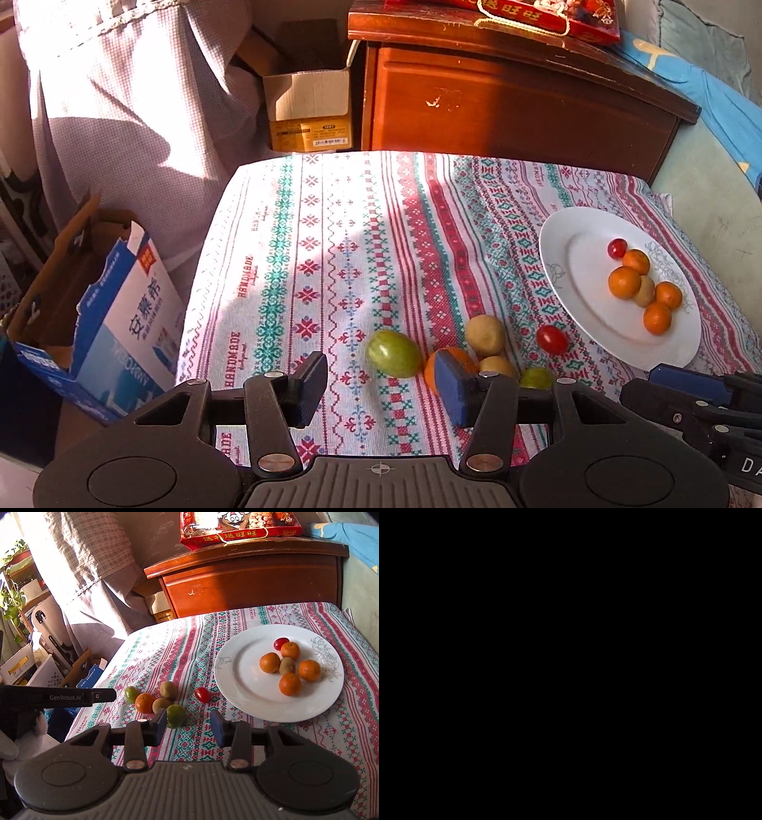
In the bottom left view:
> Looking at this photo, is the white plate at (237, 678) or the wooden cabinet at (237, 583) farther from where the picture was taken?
The wooden cabinet
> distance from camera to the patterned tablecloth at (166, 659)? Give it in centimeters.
35.5 centimeters
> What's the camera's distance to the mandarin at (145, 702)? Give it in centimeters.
25.3 centimeters
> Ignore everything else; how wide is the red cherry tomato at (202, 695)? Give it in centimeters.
2.6 centimeters
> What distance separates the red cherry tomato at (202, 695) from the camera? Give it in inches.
9.5 inches
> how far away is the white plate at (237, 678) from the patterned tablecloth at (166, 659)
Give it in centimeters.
16.0 centimeters
